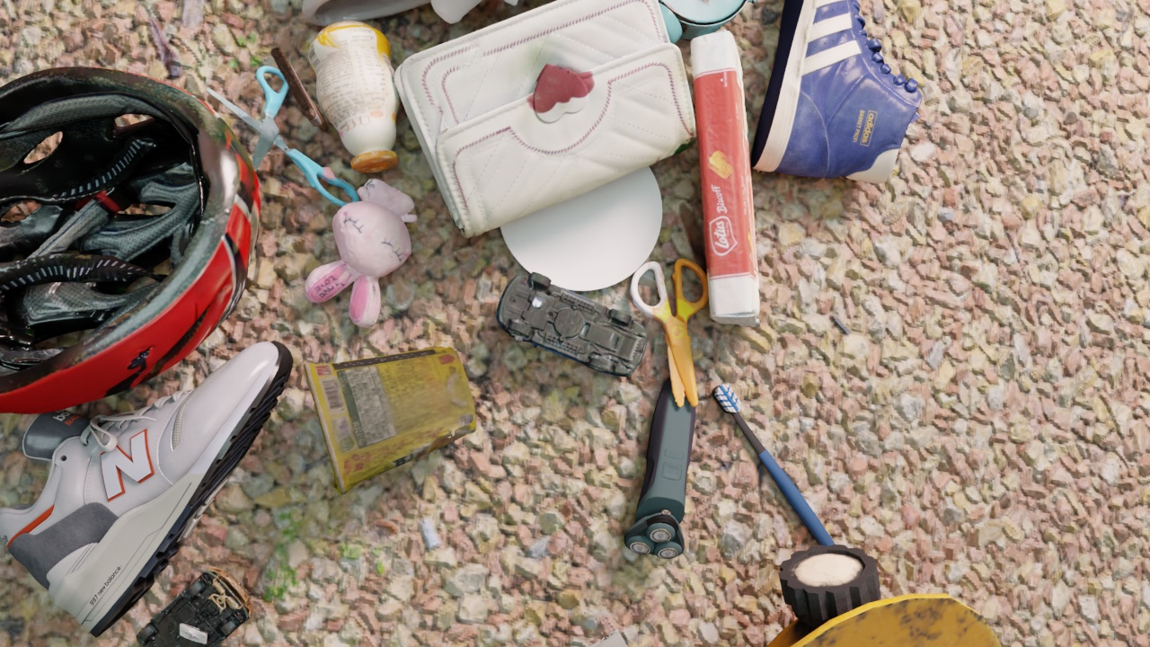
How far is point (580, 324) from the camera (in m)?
0.626
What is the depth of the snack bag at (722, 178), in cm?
65.7
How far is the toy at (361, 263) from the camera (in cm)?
63.2
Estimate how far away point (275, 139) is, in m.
0.617
